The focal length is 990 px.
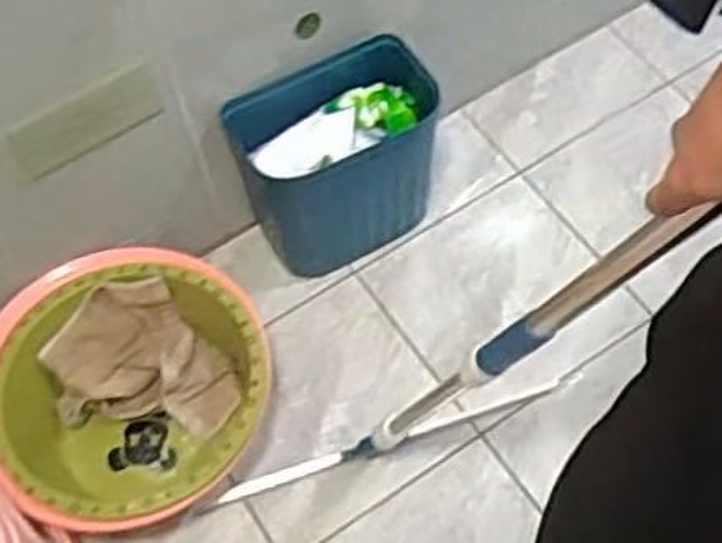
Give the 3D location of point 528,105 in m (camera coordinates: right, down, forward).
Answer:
(0.261, -0.258, 1.535)

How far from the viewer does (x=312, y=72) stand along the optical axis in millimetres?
1247

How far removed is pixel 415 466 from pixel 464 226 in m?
0.370

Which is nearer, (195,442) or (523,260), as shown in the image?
(195,442)

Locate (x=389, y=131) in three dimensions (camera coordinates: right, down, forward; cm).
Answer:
(3.7, -17.8, 126.1)

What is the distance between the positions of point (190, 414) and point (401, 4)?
595 mm

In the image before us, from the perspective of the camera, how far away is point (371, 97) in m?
1.261

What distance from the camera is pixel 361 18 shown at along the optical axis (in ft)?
4.163

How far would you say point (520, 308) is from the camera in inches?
53.11

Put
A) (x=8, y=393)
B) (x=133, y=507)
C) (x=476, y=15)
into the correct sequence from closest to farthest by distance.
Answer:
(x=133, y=507) < (x=8, y=393) < (x=476, y=15)

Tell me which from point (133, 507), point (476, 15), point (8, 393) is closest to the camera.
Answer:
point (133, 507)

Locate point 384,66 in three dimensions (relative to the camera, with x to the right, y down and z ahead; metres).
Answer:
(0.031, -0.263, 1.271)

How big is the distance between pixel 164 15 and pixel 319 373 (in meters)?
0.500

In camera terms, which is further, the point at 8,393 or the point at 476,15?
the point at 476,15

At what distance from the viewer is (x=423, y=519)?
1.220 m

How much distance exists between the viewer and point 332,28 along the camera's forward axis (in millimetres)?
1258

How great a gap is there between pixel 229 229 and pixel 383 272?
0.748ft

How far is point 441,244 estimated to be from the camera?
1.415 m

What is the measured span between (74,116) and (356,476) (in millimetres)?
548

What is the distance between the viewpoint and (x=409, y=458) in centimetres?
125.1

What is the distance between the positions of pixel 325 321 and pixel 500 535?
37.5 centimetres

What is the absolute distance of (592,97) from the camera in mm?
1533

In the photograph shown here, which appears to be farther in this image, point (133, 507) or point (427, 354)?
point (427, 354)
